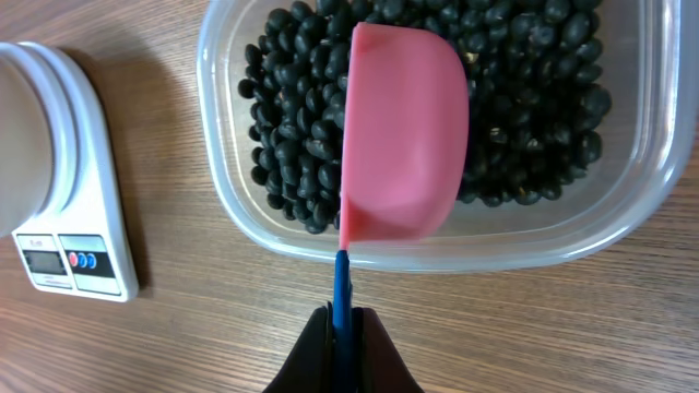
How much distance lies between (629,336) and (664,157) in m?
0.116

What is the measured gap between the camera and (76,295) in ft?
1.058

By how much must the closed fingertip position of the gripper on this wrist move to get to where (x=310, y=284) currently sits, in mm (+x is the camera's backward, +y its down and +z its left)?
(-135, 23, 23)

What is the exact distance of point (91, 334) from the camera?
353 mm

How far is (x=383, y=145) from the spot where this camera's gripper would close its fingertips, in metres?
0.050

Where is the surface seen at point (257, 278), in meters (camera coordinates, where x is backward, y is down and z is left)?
(-0.248, 0.058, 0.062)

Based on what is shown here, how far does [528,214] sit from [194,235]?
0.225m

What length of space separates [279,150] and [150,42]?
181mm

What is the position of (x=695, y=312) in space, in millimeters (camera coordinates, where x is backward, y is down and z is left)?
(-150, 50, -148)

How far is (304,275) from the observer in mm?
231

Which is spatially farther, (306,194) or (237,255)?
(237,255)

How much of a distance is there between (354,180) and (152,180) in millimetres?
236

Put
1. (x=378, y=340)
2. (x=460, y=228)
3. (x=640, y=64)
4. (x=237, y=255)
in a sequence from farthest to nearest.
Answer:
(x=237, y=255), (x=460, y=228), (x=640, y=64), (x=378, y=340)

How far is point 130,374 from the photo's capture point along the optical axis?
1.099ft

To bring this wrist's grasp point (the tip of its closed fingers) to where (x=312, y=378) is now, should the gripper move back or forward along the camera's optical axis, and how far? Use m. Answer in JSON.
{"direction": "back", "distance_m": 0.035}

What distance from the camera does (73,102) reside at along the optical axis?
264 mm

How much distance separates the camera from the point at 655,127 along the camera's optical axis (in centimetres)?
9.0

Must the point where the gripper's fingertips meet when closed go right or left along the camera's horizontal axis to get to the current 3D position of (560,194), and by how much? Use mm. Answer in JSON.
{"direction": "right", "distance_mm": 79}

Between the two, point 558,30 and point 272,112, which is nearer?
point 558,30

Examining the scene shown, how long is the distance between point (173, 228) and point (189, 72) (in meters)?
0.119

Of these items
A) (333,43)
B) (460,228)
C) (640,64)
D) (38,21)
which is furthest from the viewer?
(38,21)

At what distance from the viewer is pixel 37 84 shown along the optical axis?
251 millimetres

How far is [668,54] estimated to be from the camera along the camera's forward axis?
0.085 m

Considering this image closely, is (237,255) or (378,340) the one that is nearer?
(378,340)

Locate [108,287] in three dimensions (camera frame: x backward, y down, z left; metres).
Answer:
(-0.296, 0.078, 0.200)

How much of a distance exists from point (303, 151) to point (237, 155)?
3.1cm

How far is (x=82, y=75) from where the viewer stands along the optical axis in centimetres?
27.5
